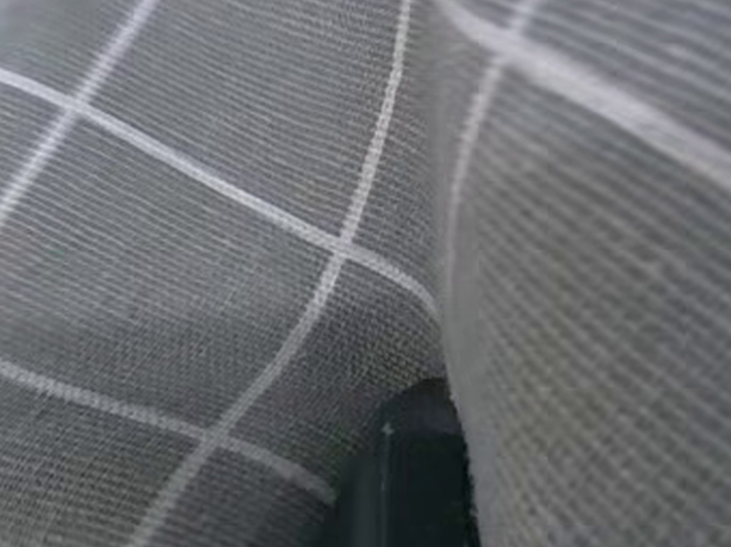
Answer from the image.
From the lens, the surface at column 367, row 5 is about 0.10 m away.
In camera coordinates, the surface at column 26, row 393 has a depth of 0.09 m.
The surface at column 18, row 377 is at a depth of 0.09 m.
Measured from the camera, the surface at column 186, row 162 is 0.10 m away.
Depth comparison of the surface at column 479, row 132 and the surface at column 115, row 1: the farther is the surface at column 115, row 1.
Measured point to point, the surface at column 18, row 377 and the surface at column 186, row 162 are 0.03 m apart.
The scene depth at the surface at column 253, row 517 is 0.08 m.
